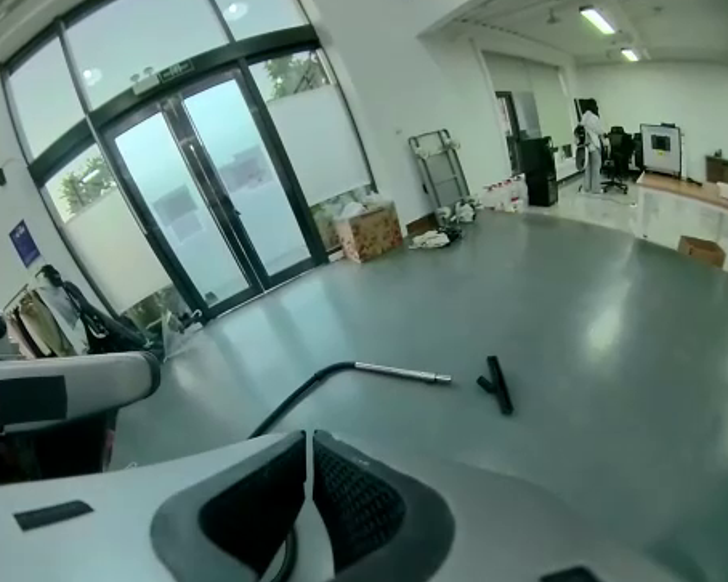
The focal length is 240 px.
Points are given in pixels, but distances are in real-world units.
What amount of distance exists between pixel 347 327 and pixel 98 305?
2.652 metres

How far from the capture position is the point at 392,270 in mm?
2262

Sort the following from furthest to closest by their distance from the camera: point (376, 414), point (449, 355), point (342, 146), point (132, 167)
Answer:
point (342, 146) > point (132, 167) > point (449, 355) > point (376, 414)

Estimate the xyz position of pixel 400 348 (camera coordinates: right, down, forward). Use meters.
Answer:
(0.204, 0.314, 1.334)

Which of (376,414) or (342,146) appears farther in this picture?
(342,146)

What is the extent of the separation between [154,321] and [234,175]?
1.894 meters

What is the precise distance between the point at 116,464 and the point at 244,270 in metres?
2.152

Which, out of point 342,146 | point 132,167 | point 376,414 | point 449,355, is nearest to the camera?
point 376,414

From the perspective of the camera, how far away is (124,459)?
84.8 cm

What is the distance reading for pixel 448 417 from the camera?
0.904 m

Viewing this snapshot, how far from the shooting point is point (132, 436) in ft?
3.329

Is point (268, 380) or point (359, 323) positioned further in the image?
point (359, 323)

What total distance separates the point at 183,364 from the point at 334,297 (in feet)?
4.898

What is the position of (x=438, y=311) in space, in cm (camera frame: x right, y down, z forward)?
(47.1, 12.6, 154.1)

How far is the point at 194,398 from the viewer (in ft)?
4.235

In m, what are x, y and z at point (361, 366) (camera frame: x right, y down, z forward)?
(-0.005, 0.397, 1.257)

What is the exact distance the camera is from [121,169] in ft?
5.035

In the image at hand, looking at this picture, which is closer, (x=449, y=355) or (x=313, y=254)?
(x=449, y=355)

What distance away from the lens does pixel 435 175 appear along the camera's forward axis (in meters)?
2.839

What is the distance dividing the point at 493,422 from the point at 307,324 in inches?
54.16

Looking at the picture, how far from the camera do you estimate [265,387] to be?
1.280m

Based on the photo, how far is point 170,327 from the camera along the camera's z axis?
184.4 centimetres

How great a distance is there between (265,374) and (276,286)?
4.881 ft
